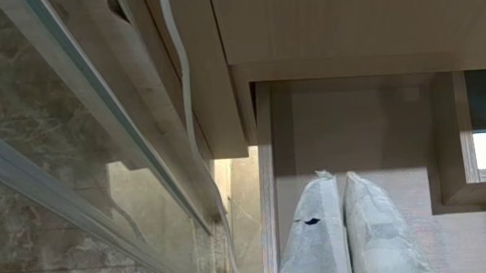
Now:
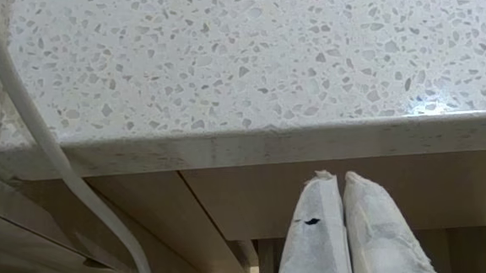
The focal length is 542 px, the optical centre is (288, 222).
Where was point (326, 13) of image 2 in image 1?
out of view
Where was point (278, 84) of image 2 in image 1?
out of view
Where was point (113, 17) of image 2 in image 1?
out of view
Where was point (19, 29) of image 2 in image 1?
out of view
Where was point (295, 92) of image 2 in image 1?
out of view
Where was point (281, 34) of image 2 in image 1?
out of view
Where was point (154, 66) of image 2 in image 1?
out of view
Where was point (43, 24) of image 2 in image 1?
out of view
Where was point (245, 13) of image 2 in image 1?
out of view
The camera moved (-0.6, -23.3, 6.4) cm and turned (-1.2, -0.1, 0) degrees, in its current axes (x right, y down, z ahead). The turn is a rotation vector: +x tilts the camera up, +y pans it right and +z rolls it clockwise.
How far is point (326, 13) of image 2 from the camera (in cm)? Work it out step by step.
In image 1: out of view, so can't triangulate
Depth ≈ 21.8 cm
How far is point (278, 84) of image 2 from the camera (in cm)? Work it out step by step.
In image 1: out of view, so can't triangulate
Depth ≈ 21.1 cm
